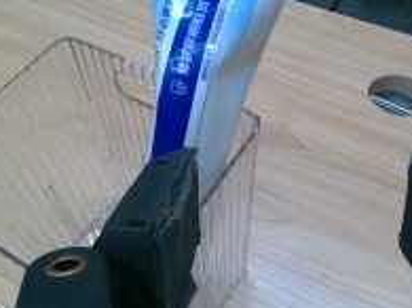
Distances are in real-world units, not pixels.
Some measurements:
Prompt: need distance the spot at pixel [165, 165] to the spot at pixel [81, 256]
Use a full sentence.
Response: The spot at pixel [165, 165] and the spot at pixel [81, 256] sit about 2.9 cm from each other.

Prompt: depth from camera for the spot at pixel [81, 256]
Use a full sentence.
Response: The spot at pixel [81, 256] sits 7.2 cm from the camera.

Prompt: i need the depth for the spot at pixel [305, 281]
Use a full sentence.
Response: The spot at pixel [305, 281] sits 25.5 cm from the camera.

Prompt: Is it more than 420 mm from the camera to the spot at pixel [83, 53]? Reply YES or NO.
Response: NO

